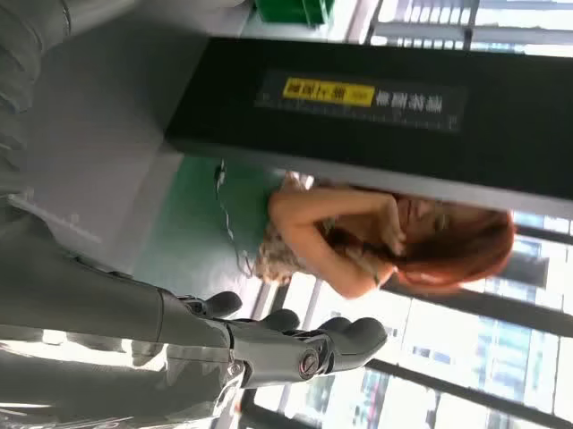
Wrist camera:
[request] What's the range from the camera to the spot at pixel (396,85), in inches?
[reply] roughly 12.9 inches
[request] Could you estimate how far the spot at pixel (333,169) is from the camera, in inches?
[reply] roughly 12.9 inches
[request] How much farther than the spot at pixel (552,147) is the spot at pixel (252,156) from the camera, in inches?
[reply] roughly 2.9 inches
[request] Is the spot at pixel (294,231) in front of the spot at pixel (551,71), as seen from the camera?
[reply] nope
[request] Estimate the real-world distance between the spot at pixel (294,231) and the spot at pixel (552,147). Give it in inches.
[reply] roughly 16.9 inches
[request] How far off is the spot at pixel (347,102) from whoever took this picture, in inches?
[reply] roughly 13.1 inches
